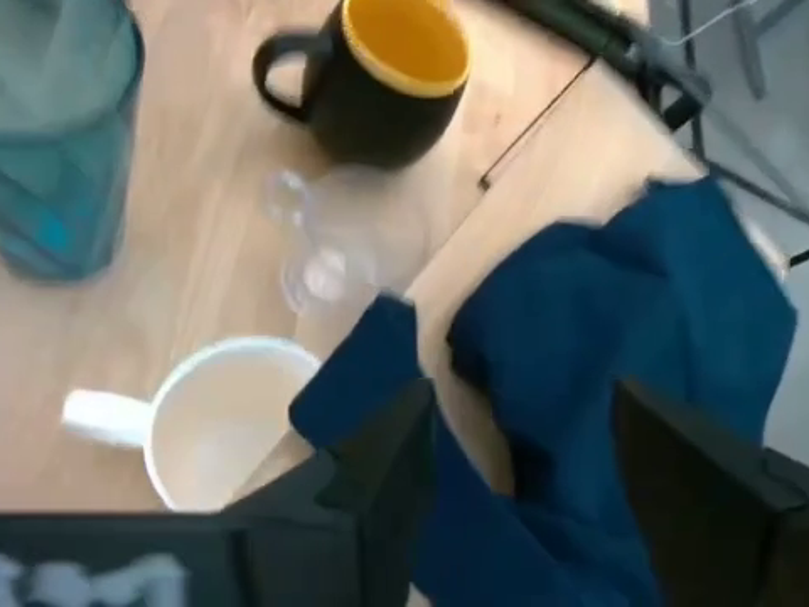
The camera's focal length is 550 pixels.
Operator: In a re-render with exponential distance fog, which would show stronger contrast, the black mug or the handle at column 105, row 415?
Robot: the handle
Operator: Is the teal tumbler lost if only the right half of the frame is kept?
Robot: yes
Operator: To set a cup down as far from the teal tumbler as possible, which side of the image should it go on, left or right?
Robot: right
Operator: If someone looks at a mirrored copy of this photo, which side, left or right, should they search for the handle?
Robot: right
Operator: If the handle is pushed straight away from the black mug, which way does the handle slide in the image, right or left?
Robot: left
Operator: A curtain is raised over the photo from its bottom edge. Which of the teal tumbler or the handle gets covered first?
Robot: the handle
